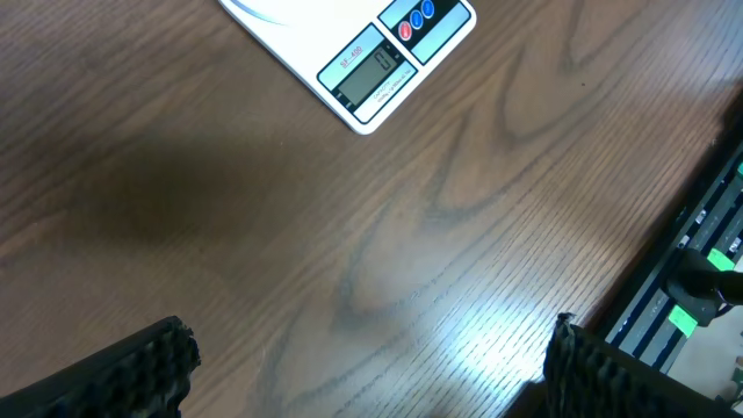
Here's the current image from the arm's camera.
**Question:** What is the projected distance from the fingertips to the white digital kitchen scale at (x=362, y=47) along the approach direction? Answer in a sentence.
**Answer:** The approach-axis offset between the TCP and the white digital kitchen scale at (x=362, y=47) is 10.3 in.

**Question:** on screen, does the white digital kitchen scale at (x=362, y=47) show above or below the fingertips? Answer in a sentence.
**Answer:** In the photo, the white digital kitchen scale at (x=362, y=47) is above the fingertips.

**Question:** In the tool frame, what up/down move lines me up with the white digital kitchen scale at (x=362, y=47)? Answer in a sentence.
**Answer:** In the gripper frame, the vertical correction needed to align with the white digital kitchen scale at (x=362, y=47) is 2.2 in up.

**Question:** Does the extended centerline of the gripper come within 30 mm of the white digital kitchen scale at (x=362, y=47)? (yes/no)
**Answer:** No.

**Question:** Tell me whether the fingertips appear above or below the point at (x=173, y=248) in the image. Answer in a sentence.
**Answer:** In the image, the fingertips are below the point at (x=173, y=248).

